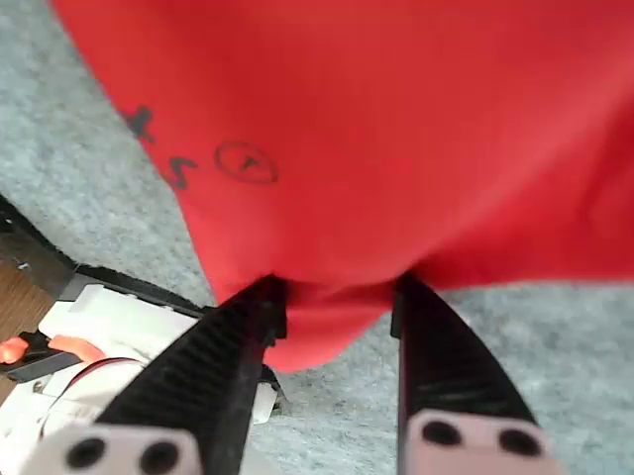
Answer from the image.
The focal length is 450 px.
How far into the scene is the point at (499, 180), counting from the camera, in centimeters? Around 9.0cm.
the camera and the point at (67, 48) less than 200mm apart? yes
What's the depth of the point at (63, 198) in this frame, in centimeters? 14.1cm or so.
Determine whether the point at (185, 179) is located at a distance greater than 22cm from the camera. no
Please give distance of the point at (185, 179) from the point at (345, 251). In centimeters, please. About 4.3cm apart.
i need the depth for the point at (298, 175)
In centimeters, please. The camera is 9.9cm from the point at (298, 175).
